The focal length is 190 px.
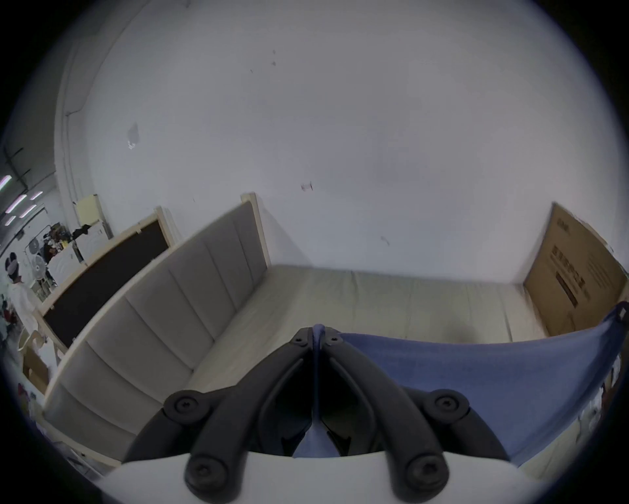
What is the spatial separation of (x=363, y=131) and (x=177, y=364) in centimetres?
100.1

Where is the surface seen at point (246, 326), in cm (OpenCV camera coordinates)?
(-26.2, 28.1, 65.0)

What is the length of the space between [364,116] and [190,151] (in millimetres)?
888

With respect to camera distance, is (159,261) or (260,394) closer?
(260,394)

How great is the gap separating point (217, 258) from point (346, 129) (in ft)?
2.157

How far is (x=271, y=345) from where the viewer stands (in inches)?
22.61

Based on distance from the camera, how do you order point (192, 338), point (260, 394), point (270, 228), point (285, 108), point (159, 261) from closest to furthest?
point (260, 394) < point (159, 261) < point (192, 338) < point (285, 108) < point (270, 228)

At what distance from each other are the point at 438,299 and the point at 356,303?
364mm

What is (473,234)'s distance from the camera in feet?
2.029

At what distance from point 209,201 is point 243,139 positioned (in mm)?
416

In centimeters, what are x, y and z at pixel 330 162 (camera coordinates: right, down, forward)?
(6.2, -34.7, 66.0)

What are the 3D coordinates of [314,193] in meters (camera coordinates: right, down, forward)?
(-0.003, -0.247, 0.749)

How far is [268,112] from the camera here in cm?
59.7

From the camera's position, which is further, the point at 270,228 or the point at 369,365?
the point at 270,228

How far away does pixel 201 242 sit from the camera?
0.541 m

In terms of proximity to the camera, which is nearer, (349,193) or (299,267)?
(349,193)

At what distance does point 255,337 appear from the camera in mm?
606

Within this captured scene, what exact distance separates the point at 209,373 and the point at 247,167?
33.12 inches

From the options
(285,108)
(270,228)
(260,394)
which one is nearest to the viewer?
(260,394)

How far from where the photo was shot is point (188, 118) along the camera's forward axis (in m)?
0.659

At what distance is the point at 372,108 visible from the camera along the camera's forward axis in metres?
0.504

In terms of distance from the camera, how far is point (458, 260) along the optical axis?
70.4cm

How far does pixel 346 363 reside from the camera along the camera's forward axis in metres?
0.071
